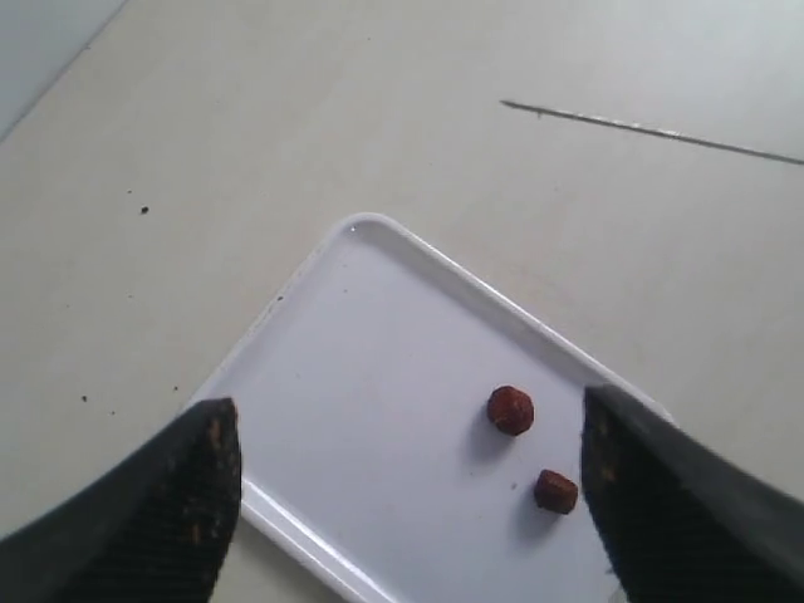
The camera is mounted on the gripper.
fingertip advance needed to reach the white tray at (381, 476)	20 cm.
required lateral move for the white tray	Left.
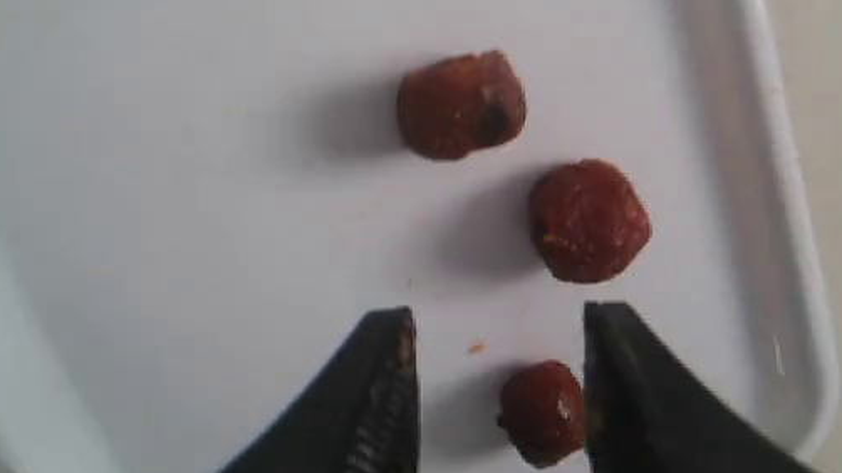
fingertip advance needed to reach the wrinkled red-brown date at (587, 213)	6 cm.
required lateral move for the wrinkled red-brown date at (587, 213)	Right.
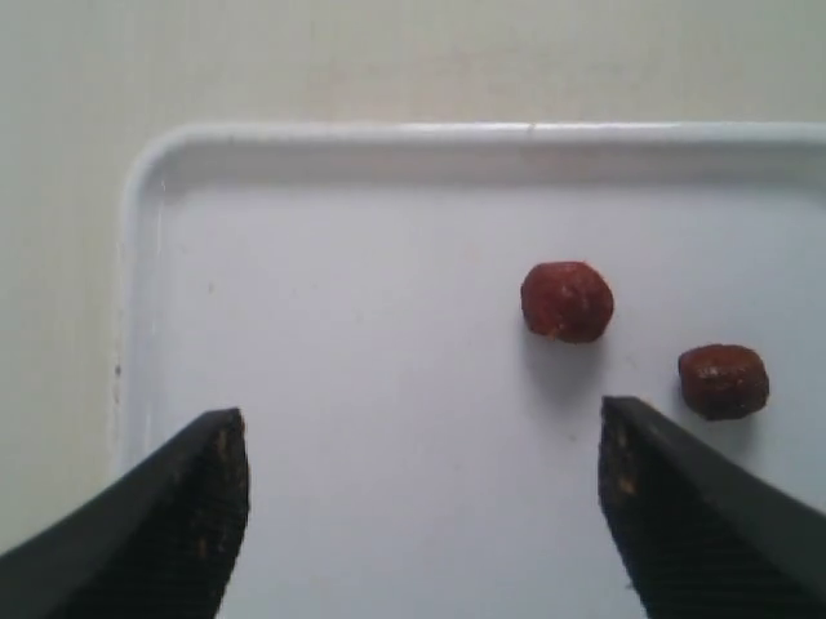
fingertip advance needed to reach the white tray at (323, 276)	11 cm.
required lateral move for the white tray	Left.
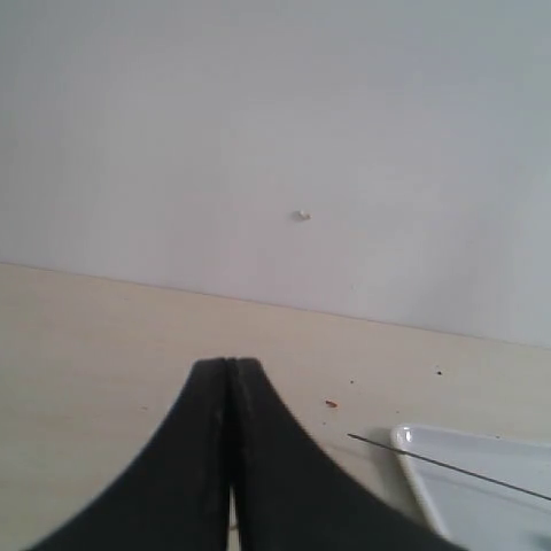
fingertip advance needed to reach the white tray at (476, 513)	24 cm.
required lateral move for the metal skewer	Right.
